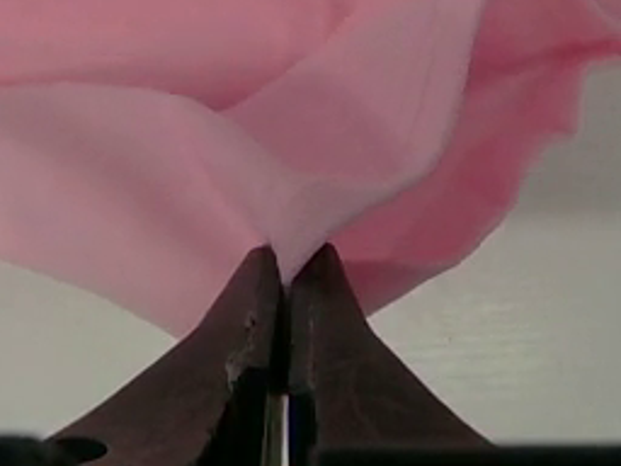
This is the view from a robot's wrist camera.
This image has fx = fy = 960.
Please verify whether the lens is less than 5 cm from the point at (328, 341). no
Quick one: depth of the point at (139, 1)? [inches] 11.5
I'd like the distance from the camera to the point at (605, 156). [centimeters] 27.3
